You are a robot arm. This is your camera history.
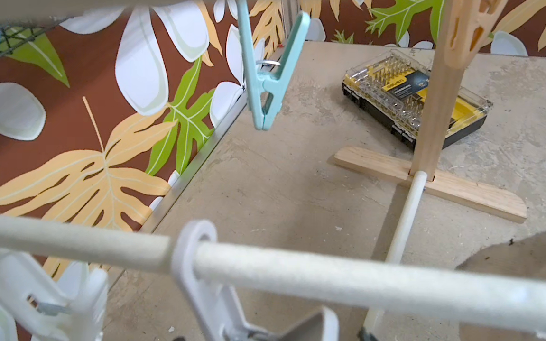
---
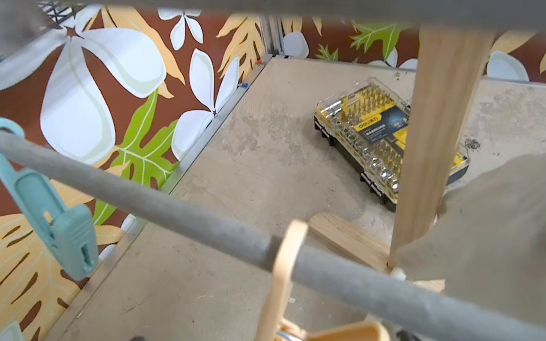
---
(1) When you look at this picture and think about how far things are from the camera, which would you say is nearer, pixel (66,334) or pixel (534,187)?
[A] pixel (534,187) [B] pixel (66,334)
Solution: [A]
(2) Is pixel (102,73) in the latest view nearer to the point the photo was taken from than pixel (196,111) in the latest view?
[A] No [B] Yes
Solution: [B]
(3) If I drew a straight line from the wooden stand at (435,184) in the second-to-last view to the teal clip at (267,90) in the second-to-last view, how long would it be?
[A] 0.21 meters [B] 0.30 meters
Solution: [B]
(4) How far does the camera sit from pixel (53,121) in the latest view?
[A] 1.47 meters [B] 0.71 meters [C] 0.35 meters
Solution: [C]
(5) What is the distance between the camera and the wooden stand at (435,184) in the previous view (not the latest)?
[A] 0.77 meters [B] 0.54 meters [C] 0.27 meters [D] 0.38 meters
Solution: [D]
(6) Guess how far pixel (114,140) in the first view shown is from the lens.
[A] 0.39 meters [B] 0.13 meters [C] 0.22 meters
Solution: [A]
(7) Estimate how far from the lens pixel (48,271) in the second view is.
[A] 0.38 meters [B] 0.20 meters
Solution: [A]
